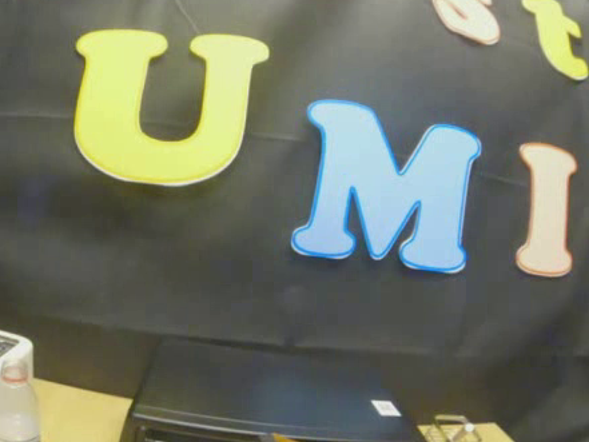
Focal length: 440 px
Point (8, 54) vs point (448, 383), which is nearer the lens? Point (8, 54).
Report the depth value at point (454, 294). 0.804 m.
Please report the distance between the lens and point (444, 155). 0.807 m.
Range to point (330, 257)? 0.761 m.
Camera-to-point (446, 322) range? 0.804 m.
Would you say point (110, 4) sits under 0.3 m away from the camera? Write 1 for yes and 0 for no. 0
